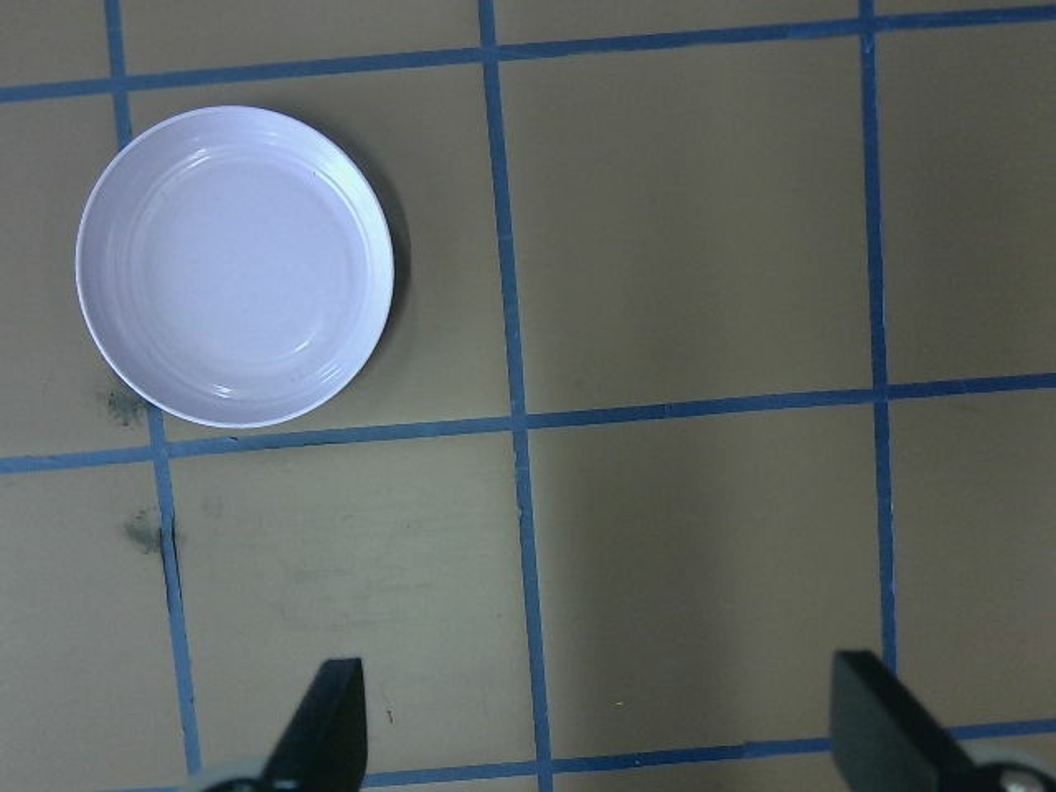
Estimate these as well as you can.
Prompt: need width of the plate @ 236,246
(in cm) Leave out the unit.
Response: 19.6

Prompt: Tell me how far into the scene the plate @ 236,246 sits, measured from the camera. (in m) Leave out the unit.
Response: 0.495

